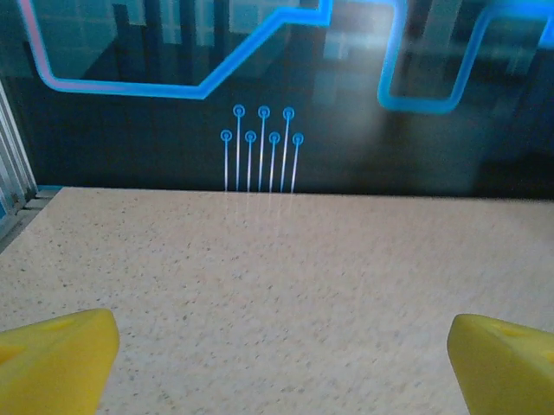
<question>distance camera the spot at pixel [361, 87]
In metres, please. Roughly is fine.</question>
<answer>0.49 metres</answer>
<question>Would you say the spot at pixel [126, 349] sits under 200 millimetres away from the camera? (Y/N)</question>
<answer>N</answer>
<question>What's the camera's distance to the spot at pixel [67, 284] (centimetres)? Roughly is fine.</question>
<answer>35 centimetres</answer>
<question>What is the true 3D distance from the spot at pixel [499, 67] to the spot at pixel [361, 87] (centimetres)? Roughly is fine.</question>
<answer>21 centimetres</answer>
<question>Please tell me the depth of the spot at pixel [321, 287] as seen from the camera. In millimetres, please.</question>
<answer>378 millimetres</answer>
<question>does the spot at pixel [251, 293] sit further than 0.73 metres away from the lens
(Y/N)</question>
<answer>N</answer>
